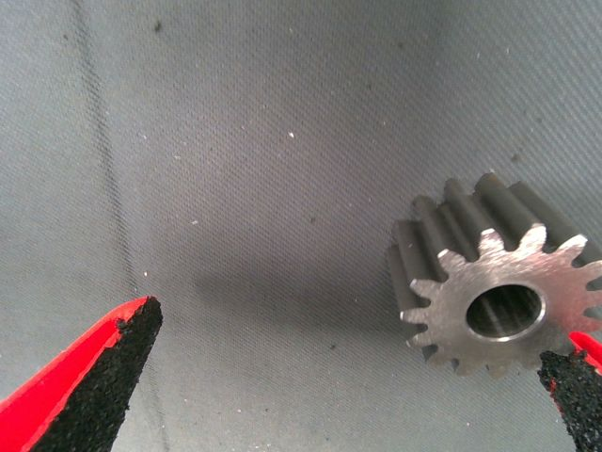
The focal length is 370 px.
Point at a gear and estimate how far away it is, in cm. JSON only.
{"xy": [494, 275], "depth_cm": 7.5}
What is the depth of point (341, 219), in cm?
9.4
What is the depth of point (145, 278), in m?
0.106
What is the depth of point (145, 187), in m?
0.092
